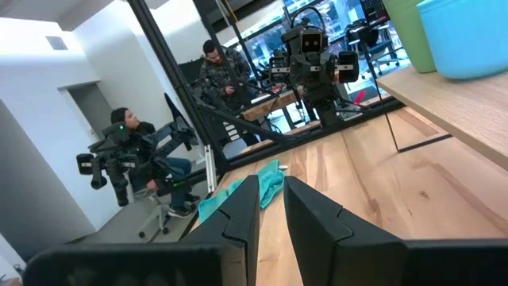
Operator: Along the approach direction, how far must the gripper still advance to reach the green tumbler?
Robot: ~26.7 cm
Operator: Gripper needs to face the green tumbler. What's the shift across and up/down?
Robot: Right 20.9 cm, up 5.6 cm
